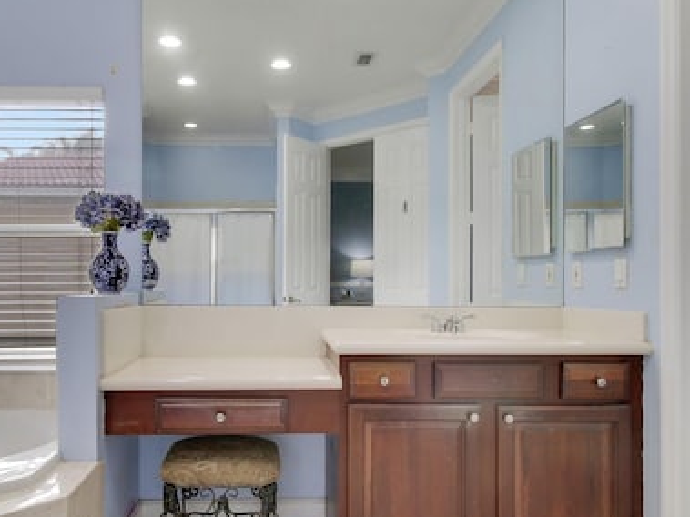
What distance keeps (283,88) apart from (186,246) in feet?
2.70

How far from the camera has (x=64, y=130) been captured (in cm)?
224

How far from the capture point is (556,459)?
6.42ft

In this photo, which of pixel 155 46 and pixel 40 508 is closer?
pixel 40 508

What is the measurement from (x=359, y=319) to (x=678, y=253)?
115 cm

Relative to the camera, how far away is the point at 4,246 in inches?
86.2

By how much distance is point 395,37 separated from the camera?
248cm

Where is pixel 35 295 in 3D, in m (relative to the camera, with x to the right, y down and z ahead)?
(-1.38, 0.16, 2.20)

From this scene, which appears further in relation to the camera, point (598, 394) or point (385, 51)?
point (385, 51)

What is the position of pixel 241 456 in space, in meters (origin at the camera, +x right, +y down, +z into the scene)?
(-0.38, 0.72, 1.86)

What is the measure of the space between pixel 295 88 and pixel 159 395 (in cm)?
146

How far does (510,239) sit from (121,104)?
1824mm

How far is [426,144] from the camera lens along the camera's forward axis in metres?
2.48

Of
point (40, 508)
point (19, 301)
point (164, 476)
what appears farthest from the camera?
point (19, 301)

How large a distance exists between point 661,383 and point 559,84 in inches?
51.1

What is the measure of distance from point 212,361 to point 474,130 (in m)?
1.53

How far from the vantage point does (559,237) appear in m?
2.48

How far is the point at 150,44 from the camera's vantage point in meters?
2.29

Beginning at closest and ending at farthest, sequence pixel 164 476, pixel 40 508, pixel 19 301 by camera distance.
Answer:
pixel 40 508, pixel 164 476, pixel 19 301

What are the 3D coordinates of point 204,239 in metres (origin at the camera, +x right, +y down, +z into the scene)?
(-0.63, -0.08, 2.31)

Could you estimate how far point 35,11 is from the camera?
2.23 m

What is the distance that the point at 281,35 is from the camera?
2.40 meters

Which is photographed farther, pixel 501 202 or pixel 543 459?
pixel 501 202
